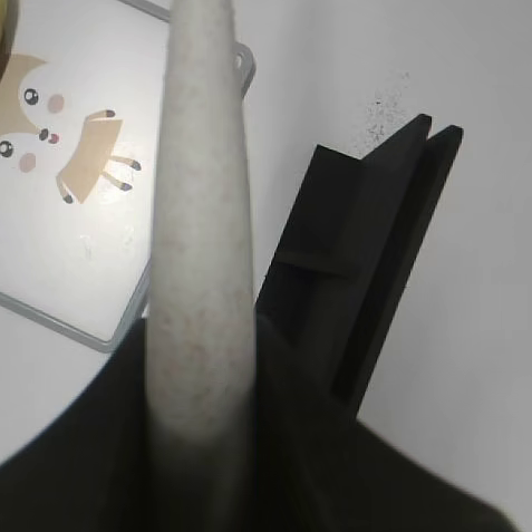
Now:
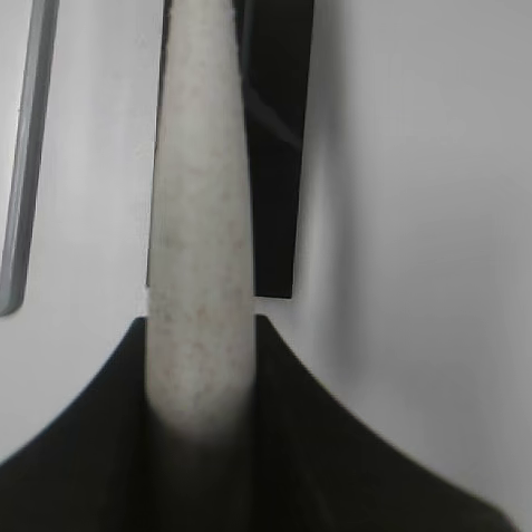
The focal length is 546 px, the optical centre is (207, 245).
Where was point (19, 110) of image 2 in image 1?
hidden
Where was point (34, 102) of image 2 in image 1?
hidden
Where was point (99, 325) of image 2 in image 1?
hidden
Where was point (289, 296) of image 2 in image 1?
hidden
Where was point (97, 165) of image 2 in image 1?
hidden
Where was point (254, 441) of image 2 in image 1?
on the gripper
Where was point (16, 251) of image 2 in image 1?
[139, 305]
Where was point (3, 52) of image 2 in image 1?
hidden
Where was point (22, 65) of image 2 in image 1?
hidden
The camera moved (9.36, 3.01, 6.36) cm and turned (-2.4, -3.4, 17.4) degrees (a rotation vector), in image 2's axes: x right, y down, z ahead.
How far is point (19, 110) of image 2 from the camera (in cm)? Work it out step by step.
In image 1: hidden, so can't triangulate
Depth ~ 30.0 cm
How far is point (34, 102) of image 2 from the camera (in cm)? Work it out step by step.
In image 1: hidden, so can't triangulate
Depth ~ 30.0 cm
